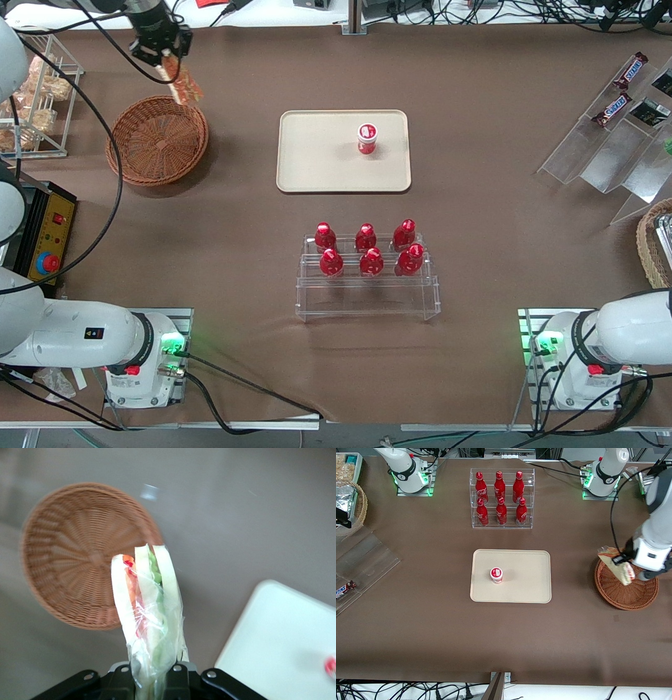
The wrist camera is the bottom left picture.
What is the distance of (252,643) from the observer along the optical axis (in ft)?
1.542

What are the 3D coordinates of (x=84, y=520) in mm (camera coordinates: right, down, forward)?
(-183, -122, 436)

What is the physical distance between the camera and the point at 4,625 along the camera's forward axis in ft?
1.628

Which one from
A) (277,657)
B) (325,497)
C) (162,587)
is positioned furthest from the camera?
(277,657)

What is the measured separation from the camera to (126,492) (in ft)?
1.423

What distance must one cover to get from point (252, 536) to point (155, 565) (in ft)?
1.084

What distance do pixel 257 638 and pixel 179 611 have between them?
15.36 inches

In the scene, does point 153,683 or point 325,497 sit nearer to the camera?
point 153,683

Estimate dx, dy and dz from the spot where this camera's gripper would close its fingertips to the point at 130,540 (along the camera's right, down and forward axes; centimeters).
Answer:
(-7.1, -13.1, 27.4)

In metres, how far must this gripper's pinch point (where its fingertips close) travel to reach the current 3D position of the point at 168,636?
0.034

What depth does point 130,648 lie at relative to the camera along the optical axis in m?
0.132

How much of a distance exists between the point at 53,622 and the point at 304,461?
656 millimetres

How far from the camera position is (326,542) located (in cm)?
43.2

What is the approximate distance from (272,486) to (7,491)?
56.9cm

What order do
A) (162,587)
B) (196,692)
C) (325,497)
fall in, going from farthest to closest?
(325,497)
(162,587)
(196,692)

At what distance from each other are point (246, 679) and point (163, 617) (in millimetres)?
449

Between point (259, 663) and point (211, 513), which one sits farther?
point (259, 663)

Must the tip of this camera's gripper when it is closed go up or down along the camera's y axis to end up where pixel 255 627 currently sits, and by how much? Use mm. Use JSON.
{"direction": "down", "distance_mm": 64}

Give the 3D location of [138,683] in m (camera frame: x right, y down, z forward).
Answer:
(-0.018, 0.062, 0.117)

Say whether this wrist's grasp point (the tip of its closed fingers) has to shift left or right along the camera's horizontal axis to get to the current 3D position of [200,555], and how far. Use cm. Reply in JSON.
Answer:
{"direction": "right", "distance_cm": 7.9}

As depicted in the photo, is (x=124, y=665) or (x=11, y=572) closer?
(x=124, y=665)

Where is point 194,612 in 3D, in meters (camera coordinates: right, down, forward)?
(0.056, 0.081, 0.468)

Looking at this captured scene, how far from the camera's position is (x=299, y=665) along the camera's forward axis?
473 millimetres

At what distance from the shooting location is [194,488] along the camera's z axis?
1.400ft

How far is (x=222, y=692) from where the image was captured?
9.3 centimetres

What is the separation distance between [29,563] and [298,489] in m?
0.576

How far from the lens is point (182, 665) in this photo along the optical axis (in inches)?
4.59
